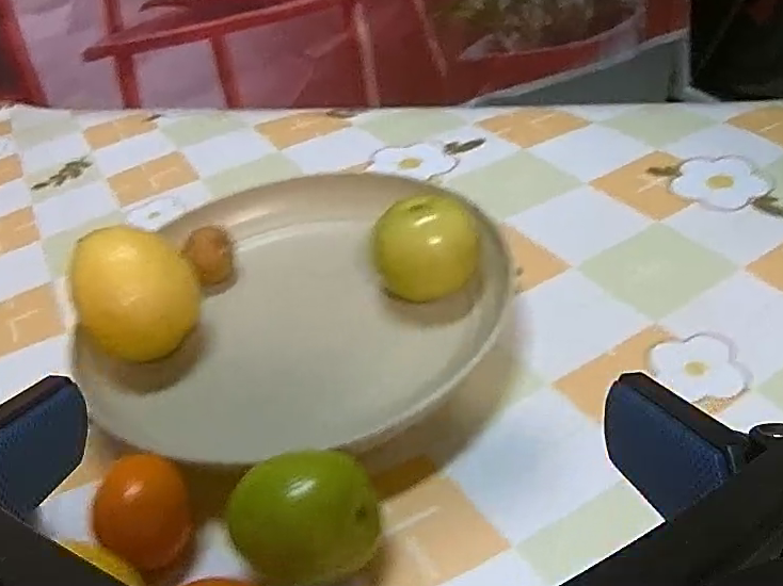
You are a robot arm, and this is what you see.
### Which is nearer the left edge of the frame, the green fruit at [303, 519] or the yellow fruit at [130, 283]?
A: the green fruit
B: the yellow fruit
B

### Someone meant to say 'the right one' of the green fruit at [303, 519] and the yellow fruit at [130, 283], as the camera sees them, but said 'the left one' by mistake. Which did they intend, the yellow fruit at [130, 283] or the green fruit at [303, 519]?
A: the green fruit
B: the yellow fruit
A

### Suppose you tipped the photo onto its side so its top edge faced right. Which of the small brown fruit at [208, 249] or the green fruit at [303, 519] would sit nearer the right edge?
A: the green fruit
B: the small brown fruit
B

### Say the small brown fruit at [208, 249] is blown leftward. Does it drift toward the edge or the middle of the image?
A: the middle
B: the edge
B

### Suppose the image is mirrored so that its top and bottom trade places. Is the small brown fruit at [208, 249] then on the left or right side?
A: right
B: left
B

